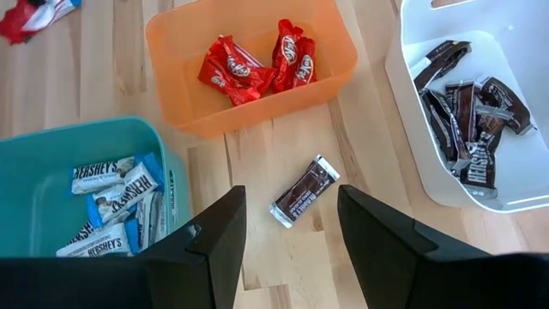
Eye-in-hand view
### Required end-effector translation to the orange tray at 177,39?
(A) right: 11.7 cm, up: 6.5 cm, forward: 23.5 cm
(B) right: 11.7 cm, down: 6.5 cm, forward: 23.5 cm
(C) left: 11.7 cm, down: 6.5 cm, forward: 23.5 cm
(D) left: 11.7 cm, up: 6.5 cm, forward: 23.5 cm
D

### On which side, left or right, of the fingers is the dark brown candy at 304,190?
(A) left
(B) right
B

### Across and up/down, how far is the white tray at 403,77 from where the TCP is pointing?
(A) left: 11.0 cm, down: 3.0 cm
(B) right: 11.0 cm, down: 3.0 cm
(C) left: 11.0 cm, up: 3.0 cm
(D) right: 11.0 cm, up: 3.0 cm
D

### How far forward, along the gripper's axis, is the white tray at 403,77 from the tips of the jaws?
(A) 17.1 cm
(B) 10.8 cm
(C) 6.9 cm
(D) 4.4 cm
A

